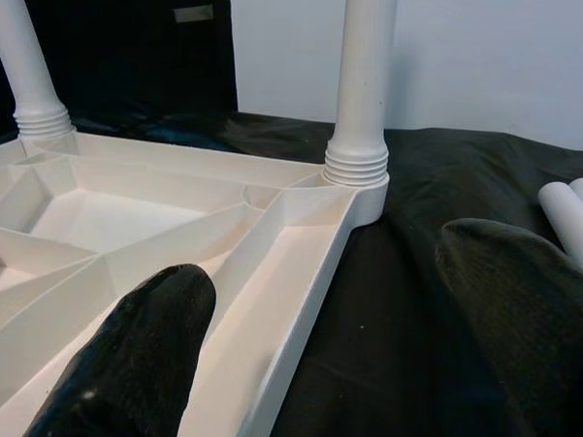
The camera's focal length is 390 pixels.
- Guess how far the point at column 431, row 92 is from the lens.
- It's 467 mm away.
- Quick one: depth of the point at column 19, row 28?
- Its depth is about 374 mm.
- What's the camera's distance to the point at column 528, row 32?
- 415 mm or so.
